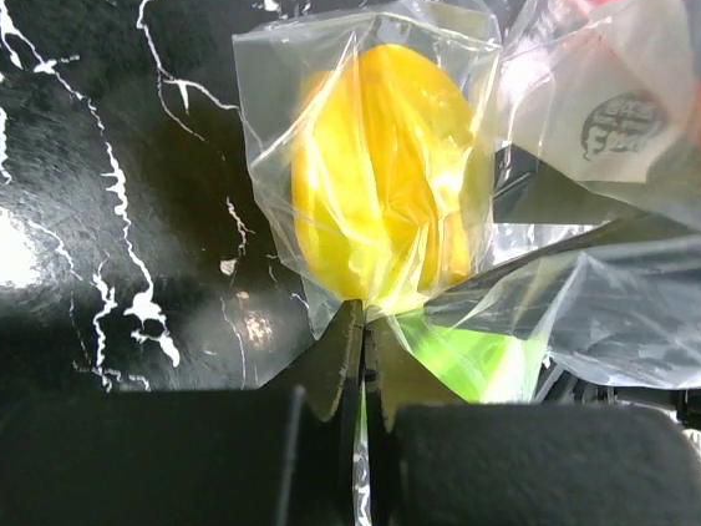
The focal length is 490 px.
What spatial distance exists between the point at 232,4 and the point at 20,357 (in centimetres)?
12.6

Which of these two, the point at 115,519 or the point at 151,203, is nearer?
the point at 115,519

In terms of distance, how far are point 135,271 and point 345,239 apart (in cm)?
6.4

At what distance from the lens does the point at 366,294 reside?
0.14m

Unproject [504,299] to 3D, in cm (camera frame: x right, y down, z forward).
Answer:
(4.5, 1.1, 14.0)

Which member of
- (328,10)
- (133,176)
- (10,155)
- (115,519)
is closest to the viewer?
(115,519)

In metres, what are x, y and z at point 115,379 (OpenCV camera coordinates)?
(-0.068, 0.034, 0.143)

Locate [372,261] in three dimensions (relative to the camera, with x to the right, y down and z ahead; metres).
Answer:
(0.006, -0.001, 0.134)

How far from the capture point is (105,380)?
0.464 feet

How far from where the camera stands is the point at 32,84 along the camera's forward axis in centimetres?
12.5

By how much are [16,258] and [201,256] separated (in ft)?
0.17

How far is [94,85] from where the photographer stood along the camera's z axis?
0.442 ft

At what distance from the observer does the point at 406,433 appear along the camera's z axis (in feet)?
0.12

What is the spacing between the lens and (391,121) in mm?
126

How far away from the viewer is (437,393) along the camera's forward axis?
0.08 meters

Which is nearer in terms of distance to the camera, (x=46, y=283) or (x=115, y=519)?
(x=115, y=519)

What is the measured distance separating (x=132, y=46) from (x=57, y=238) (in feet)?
0.19

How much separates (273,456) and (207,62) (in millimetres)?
154

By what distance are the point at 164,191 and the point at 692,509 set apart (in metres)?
0.15

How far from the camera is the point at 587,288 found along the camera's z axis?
130 millimetres

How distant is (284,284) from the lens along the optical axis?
188 mm

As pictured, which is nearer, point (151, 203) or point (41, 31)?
point (41, 31)

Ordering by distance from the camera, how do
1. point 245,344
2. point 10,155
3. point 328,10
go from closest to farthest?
point 10,155 → point 245,344 → point 328,10
